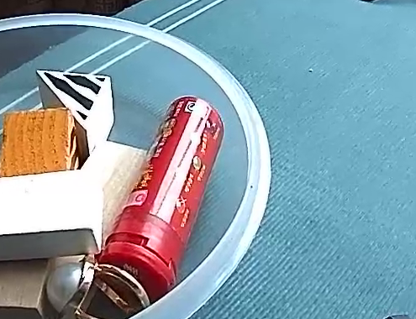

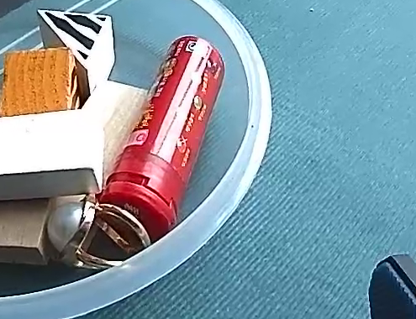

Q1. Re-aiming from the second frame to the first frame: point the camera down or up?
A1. Up

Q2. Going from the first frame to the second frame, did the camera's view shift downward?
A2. Yes

